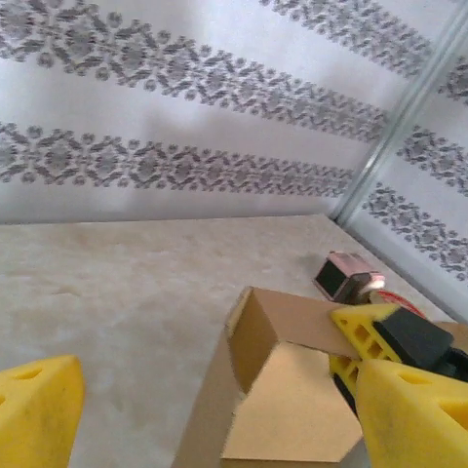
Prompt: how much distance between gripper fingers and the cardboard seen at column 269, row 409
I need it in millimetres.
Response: The fingertips are 195 millimetres from the cardboard seen at column 269, row 409.

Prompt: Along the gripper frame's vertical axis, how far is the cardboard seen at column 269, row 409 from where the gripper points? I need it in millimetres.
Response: In the gripper's frame, the vertical correction needed to align with the cardboard seen at column 269, row 409 is 152 millimetres down.

